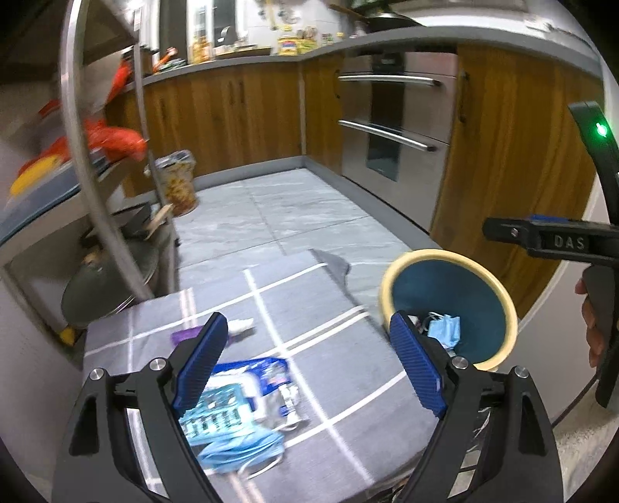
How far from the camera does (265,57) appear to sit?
1.004m

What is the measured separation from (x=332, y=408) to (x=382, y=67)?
3.200ft

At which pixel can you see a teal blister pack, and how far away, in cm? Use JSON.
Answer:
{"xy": [217, 414], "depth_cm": 20.0}

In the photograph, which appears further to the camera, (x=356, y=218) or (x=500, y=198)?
(x=356, y=218)

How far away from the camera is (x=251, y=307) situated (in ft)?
1.232

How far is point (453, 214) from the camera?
0.615m

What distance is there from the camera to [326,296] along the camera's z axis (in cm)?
38.8

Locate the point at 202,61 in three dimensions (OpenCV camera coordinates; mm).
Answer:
(-696, -1283, 1081)

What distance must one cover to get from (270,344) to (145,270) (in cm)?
35.5

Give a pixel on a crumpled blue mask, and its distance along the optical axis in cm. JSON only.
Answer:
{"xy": [240, 449], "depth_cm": 17.2}

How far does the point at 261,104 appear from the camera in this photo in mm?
1205

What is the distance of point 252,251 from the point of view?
0.872 meters

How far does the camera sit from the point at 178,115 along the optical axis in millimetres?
1034

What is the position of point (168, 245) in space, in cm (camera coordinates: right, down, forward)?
(-47.9, -3.0, 72.6)

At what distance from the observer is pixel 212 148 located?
1.247 m

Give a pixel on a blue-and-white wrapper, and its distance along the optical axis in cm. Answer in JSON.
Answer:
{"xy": [267, 372], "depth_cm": 26.8}

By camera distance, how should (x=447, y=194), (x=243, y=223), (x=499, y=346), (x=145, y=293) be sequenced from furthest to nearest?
(x=243, y=223)
(x=447, y=194)
(x=145, y=293)
(x=499, y=346)

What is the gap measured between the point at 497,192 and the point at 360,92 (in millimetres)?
668

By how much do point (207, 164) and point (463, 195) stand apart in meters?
1.337

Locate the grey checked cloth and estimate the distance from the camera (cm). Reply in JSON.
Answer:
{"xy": [348, 348], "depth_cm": 31.0}

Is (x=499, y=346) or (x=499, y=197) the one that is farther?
(x=499, y=197)
